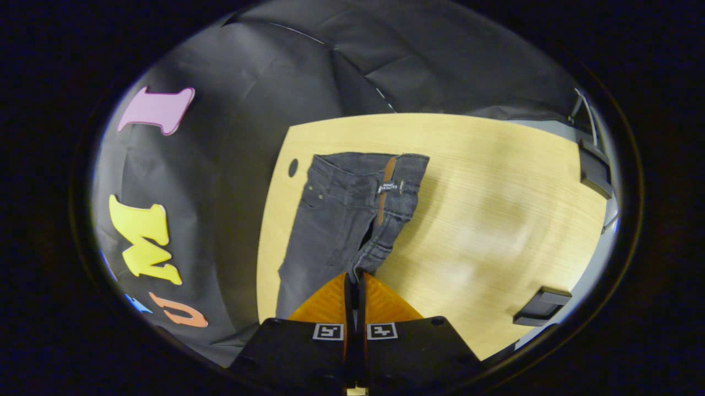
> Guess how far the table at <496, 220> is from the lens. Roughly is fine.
Depth: 144 millimeters.
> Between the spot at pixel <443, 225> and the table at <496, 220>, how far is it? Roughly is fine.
Straight line: 64 millimeters.
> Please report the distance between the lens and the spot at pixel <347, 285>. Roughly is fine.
The camera is 120 millimeters from the spot at pixel <347, 285>.
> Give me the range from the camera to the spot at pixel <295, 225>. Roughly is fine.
Depth: 384 millimeters.
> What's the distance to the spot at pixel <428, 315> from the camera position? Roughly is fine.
About 166 millimeters from the camera.
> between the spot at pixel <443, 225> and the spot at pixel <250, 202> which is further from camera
That would be the spot at pixel <250, 202>.
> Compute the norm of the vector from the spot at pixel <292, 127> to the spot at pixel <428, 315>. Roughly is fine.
~642 millimeters
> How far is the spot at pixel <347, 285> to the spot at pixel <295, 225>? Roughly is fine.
Approximately 294 millimeters.
